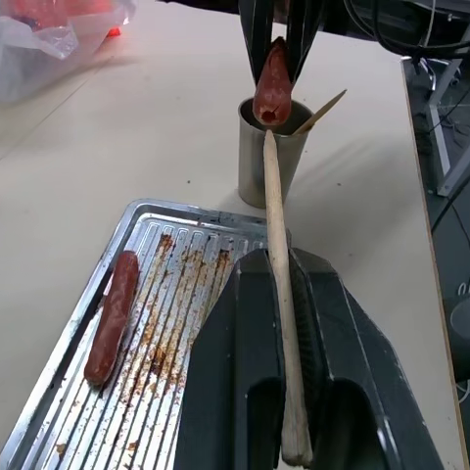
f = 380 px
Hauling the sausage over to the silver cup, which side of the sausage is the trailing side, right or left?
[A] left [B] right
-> A
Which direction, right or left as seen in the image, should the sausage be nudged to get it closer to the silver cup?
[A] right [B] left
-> A
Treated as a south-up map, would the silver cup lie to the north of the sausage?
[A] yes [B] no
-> B
